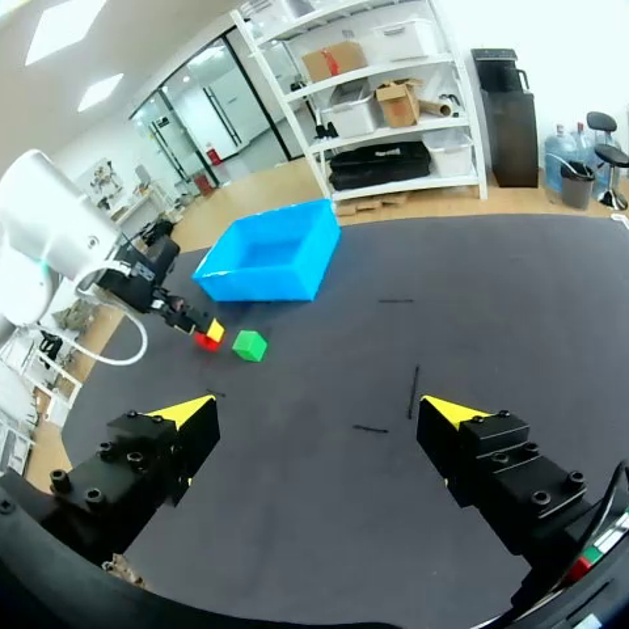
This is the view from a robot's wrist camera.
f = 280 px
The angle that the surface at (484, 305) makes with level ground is 0°.
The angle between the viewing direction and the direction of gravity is 46°.
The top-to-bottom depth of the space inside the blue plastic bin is 72 millimetres.
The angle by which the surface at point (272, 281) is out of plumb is 2°.
